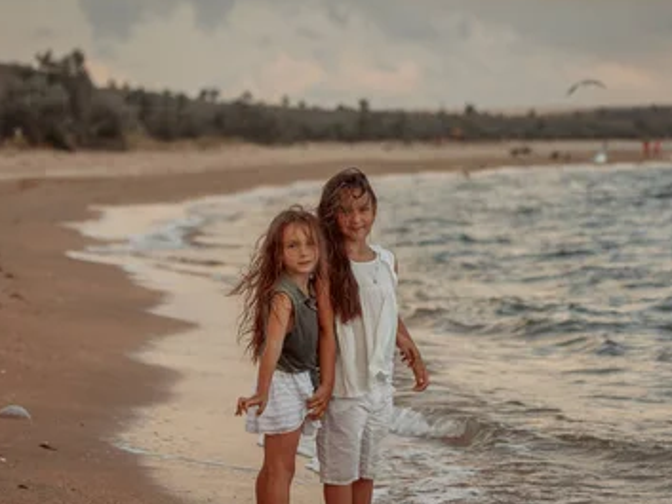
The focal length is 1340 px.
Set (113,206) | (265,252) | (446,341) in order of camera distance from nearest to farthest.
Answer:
(265,252) → (446,341) → (113,206)

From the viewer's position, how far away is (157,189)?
44369 mm

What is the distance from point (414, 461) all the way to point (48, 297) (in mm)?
7200

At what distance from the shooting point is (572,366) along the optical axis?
42.4 ft

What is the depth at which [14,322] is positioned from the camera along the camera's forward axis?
12.5 metres

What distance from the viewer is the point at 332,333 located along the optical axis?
606cm

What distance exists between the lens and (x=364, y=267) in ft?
20.1

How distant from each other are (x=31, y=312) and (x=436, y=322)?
506cm

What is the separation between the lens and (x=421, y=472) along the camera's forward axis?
8319 millimetres

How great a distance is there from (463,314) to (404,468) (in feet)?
27.6

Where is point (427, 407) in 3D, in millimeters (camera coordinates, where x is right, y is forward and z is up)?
(698, 10171, -1193)

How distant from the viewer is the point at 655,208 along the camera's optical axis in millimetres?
47188

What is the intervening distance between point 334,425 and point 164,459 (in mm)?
2151

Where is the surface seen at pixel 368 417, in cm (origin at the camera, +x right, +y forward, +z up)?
(15, 620, -77)

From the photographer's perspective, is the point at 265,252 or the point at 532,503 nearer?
the point at 265,252

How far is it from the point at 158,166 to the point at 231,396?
44.4m

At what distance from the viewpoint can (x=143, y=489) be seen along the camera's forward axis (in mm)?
7186

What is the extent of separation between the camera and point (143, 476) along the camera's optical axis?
295 inches

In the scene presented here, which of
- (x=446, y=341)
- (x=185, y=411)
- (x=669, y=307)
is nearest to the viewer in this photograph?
(x=185, y=411)

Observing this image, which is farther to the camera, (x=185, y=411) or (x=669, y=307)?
(x=669, y=307)

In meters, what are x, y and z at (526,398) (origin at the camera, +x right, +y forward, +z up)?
(1.57, 10.93, -1.21)

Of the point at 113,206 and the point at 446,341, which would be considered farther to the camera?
the point at 113,206

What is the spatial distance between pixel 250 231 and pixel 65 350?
60.9 ft
